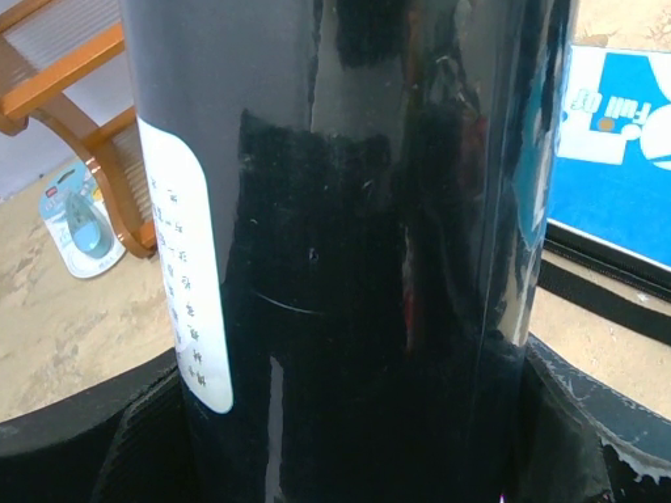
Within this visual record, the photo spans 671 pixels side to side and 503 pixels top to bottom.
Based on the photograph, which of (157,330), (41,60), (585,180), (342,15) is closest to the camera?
(342,15)

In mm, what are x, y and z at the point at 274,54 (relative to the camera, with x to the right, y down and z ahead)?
(-7, -22, 62)

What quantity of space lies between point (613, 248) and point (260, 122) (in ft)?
1.15

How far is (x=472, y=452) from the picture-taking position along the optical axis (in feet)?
0.30

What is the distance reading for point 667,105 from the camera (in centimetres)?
38.4

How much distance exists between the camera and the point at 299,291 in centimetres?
7.4

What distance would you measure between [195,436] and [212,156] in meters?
0.05

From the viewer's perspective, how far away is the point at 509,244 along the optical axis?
3.09 inches

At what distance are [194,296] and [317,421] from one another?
0.03m

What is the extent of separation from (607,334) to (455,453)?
0.29 metres

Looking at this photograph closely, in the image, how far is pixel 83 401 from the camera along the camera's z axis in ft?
0.32

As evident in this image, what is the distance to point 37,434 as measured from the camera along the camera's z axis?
0.266 feet

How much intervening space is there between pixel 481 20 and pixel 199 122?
1.40 inches

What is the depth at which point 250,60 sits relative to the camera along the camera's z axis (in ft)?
0.21

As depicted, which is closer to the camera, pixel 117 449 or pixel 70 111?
pixel 117 449

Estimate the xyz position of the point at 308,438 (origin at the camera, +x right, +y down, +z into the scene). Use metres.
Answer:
(-0.004, 0.027, 0.085)

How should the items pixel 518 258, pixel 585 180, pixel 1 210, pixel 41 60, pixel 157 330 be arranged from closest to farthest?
1. pixel 518 258
2. pixel 585 180
3. pixel 157 330
4. pixel 41 60
5. pixel 1 210

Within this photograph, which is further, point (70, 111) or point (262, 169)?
point (70, 111)

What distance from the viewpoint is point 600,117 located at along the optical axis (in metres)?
0.40

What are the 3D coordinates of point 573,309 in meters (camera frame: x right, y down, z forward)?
(0.157, 0.039, 0.357)

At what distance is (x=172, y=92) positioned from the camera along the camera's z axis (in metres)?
0.07

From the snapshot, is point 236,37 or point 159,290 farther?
point 159,290
